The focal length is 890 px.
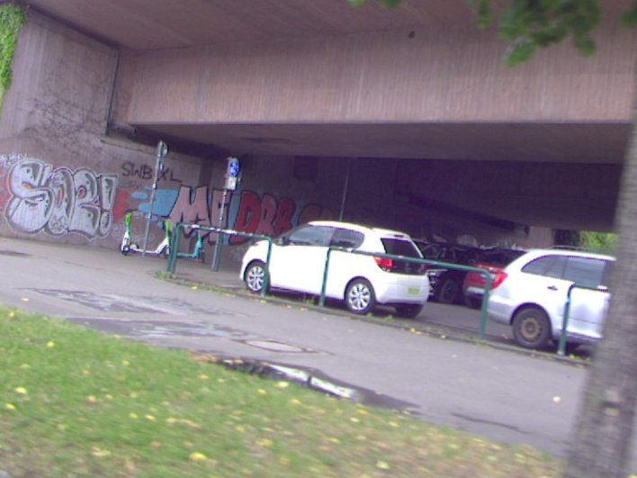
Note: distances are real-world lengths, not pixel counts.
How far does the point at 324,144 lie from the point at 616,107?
939cm

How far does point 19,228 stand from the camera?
23112 mm

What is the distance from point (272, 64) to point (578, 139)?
306 inches

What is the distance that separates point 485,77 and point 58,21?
11.8 metres

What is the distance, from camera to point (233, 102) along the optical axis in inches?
883

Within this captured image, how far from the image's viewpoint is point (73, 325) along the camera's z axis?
881 centimetres

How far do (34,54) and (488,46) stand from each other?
462 inches

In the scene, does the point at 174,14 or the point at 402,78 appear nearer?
the point at 402,78

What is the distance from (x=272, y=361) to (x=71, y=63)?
55.5 ft

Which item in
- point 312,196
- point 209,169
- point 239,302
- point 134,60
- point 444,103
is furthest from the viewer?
point 312,196

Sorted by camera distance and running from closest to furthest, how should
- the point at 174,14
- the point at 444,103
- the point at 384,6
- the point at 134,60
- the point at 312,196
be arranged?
the point at 384,6 < the point at 444,103 < the point at 174,14 < the point at 134,60 < the point at 312,196

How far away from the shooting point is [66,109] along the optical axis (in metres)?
23.7

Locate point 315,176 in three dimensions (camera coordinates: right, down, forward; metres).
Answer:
(-0.05, -2.07, 31.01)

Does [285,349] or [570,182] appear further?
[570,182]

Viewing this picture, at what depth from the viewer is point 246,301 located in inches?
587

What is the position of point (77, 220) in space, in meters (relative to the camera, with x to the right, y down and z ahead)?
(-6.36, -0.50, 24.31)

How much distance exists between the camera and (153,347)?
8061 mm

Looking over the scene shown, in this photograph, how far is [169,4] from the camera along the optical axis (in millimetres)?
20466

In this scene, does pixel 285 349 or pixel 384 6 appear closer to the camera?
pixel 384 6

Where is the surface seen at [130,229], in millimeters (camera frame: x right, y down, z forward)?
(-5222, -263, 25539)

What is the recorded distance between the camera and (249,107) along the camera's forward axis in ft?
72.1

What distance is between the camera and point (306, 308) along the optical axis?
14447mm

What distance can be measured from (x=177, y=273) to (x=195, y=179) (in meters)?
7.92
